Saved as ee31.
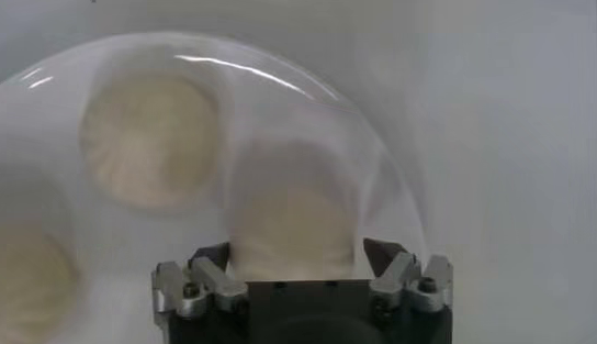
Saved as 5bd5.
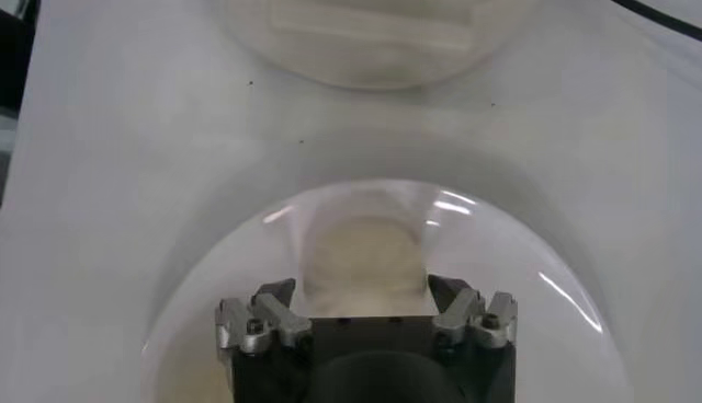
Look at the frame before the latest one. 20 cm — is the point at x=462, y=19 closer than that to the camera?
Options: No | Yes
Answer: No
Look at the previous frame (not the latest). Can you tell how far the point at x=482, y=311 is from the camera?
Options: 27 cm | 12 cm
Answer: 27 cm
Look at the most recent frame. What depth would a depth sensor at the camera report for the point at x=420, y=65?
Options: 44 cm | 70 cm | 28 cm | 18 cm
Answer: 28 cm
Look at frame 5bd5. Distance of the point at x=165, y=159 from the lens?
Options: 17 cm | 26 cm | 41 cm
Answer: 26 cm
